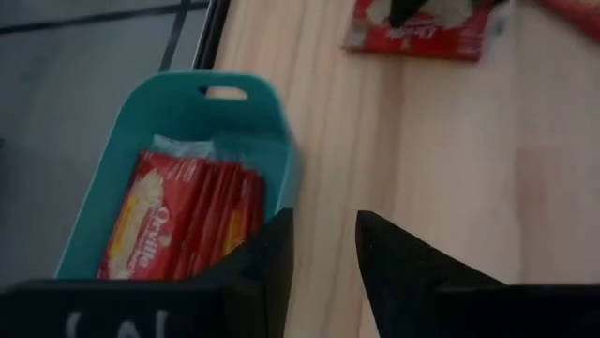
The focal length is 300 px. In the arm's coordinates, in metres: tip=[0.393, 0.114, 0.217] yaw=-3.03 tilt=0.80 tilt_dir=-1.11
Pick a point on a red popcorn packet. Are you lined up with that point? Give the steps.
Red popcorn packet: pixel (153, 221)
Spot straight below the gripper: (385, 269)
Offset right in the picture ~ -0.195 m
Offset up in the picture ~ 0.039 m
Picture right, in the arm's axes = (cos(yaw), sin(yaw)) = (cos(-3.03), sin(-3.03)) = (-0.994, -0.111)
Picture up, in the arm's axes = (-sin(yaw), cos(yaw)) = (0.111, -0.994)
Move = offset right * picture right + offset up * picture up = -0.195 * (-0.994, -0.111) + 0.039 * (0.111, -0.994) = (0.198, -0.017) m
New position = tip + move = (0.393, 0.114) + (0.198, -0.017) = (0.591, 0.097) m
Length of the move = sqrt(0.198**2 + (-0.017)**2) = 0.199 m
Lined up (within 0.02 m)? 0.199 >= 0.02, so no
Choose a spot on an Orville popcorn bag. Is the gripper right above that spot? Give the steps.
Orville popcorn bag: pixel (442, 31)
Spot straight below the gripper: (385, 269)
Offset right in the picture ~ 0.093 m
Offset up in the picture ~ 0.260 m
Picture right, in the arm's axes = (cos(yaw), sin(yaw)) = (cos(-3.03), sin(-3.03)) = (-0.994, -0.111)
Picture up, in the arm's axes = (-sin(yaw), cos(yaw)) = (0.111, -0.994)
Move = offset right * picture right + offset up * picture up = 0.093 * (-0.994, -0.111) + 0.260 * (0.111, -0.994) = (-0.064, -0.269) m
New position = tip + move = (0.393, 0.114) + (-0.064, -0.269) = (0.329, -0.155) m
Length of the move = sqrt((-0.064)**2 + (-0.269)**2) = 0.277 m
Lined up (within 0.02 m)? 0.277 >= 0.02, so no
